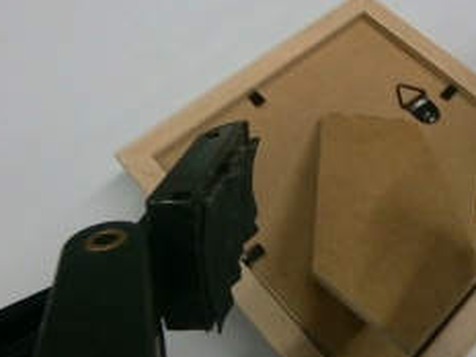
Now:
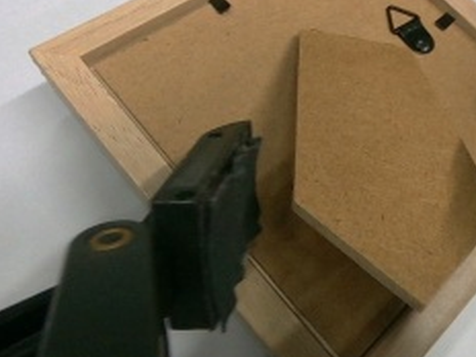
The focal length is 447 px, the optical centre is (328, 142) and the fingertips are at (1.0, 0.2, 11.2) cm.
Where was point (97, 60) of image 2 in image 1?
[164, 156]
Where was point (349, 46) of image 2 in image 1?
[363, 125]
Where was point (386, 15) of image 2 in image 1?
[396, 93]
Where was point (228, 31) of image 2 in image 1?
[264, 122]
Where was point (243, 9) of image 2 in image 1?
[275, 101]
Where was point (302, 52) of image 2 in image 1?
[323, 136]
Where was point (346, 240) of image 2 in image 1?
[351, 300]
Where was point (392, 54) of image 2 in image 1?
[401, 129]
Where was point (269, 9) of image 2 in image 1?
[297, 99]
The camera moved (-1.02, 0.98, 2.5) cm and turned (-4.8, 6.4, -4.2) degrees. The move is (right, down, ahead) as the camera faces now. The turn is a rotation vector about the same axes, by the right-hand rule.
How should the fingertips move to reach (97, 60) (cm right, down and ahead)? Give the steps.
Same point in image 1: (164, 156)
Lens distortion: small
Without the rotation = (164, 156) rotated by (4.8, -6.4, 4.2) degrees = (105, 104)
Parallax in y = 104 - 60 = 44 px
Pixels from centre = 104 - 142 = -38 px
Depth = (focal length * move down - pixels from centre * move ahead) / parallax = (447 * 0.98 - (-38) * 2.5) / 44 = (438.06 - (-95)) / 44 = 533.06 / 44 = 12.1 cm
Right of the camera = (x - centre x) * depth / focal length = (97 - 328) * 12.1 / 447 = -6.3 cm
Down from the camera = (y - centre y) * depth / focal length = (60 - 142) * 12.1 / 447 = -2.2 cm
From the fingertips = (right, down, depth) - fingertips = (-6.3, -2.2, 12.1) - (1.0, 0.2, 11.2) = (-7.3, -2.4, 0.9) cm
Would the fingertips close on that exact spot? no
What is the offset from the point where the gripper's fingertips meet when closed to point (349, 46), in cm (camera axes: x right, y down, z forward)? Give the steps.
Same point in image 1: (363, 125)
Lens distortion: small
Without the rotation = (363, 125) rotated by (4.8, -6.4, 4.2) degrees = (316, 88)
Parallax in y = 88 - 46 = 42 px
Pixels from centre = 88 - 142 = -54 px
Depth = (focal length * move down - pixels from centre * move ahead) / parallax = (447 * 0.98 - (-54) * 2.5) / 42 = (438.06 - (-135)) / 42 = 573.06 / 42 = 13.6 cm
Right of the camera = (x - centre x) * depth / focal length = (349 - 328) * 13.6 / 447 = 0.6 cm
Down from the camera = (y - centre y) * depth / focal length = (46 - 142) * 13.6 / 447 = -2.9 cm
From the fingertips = (right, down, depth) - fingertips = (0.6, -2.9, 13.6) - (1.0, 0.2, 11.2) = (-0.4, -3.1, 2.4) cm
Would the fingertips close on that exact spot? no
